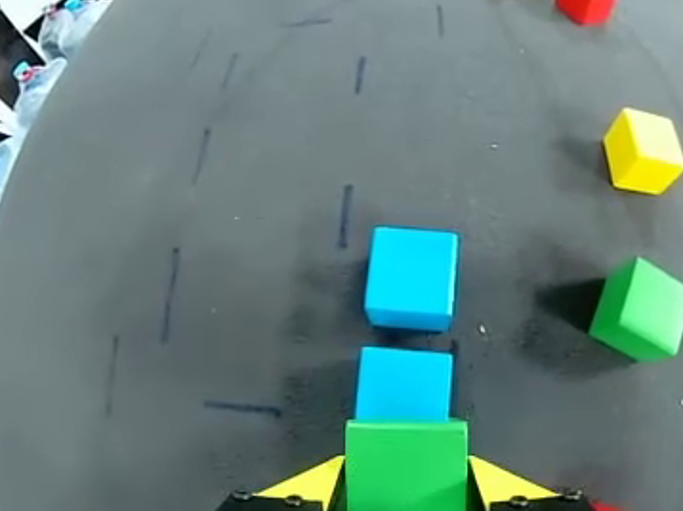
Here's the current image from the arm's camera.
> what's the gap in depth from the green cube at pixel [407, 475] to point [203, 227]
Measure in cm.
10.6 cm
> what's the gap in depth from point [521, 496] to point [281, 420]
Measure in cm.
8.5 cm
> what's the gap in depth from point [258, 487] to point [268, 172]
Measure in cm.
5.1 cm
